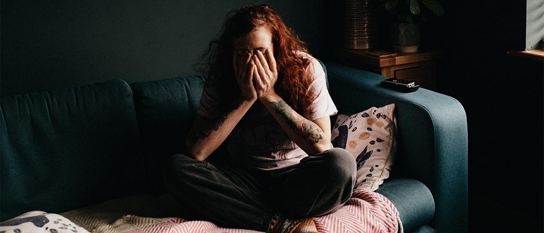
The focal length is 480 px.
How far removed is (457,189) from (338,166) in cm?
60

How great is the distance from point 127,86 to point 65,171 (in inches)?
15.7

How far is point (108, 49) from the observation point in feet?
6.77

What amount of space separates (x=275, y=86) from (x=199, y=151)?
1.15ft

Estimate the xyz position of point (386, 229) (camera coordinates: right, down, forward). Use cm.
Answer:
(36, 36, 151)

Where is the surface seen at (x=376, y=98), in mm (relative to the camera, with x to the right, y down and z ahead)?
(429, -75, 1956)

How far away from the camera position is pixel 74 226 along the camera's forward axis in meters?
1.40

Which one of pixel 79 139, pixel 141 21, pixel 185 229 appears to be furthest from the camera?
pixel 141 21

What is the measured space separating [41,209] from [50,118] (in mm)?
322

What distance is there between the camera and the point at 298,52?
5.74ft

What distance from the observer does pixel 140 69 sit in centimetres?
215

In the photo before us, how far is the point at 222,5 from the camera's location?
226 cm

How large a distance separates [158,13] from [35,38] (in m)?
0.51

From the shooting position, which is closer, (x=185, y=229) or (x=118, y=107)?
(x=185, y=229)

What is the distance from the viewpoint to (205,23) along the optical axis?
2242 mm

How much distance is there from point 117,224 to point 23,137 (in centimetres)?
46

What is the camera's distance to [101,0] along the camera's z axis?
2.00 metres

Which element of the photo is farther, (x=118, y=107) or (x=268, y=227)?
(x=118, y=107)

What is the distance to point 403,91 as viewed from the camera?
1.89 metres

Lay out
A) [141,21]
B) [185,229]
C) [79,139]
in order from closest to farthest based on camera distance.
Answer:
[185,229] < [79,139] < [141,21]

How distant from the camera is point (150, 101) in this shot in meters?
1.86

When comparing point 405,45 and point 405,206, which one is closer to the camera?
point 405,206

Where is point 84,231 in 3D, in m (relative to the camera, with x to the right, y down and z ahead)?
(-0.55, 0.34, 1.40)
